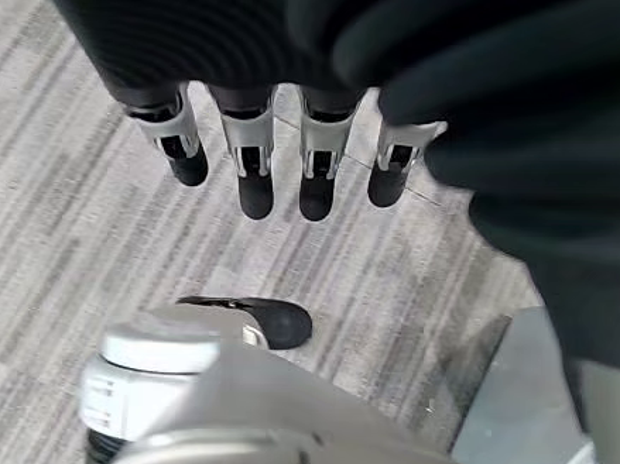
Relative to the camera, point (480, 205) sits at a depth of 0.084m.
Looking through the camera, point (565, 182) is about 0.067m away.
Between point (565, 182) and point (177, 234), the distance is 0.528m.
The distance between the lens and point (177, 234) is 0.553m.
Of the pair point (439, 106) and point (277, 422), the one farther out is point (277, 422).
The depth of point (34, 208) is 0.538m.
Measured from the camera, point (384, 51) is 0.069m away.
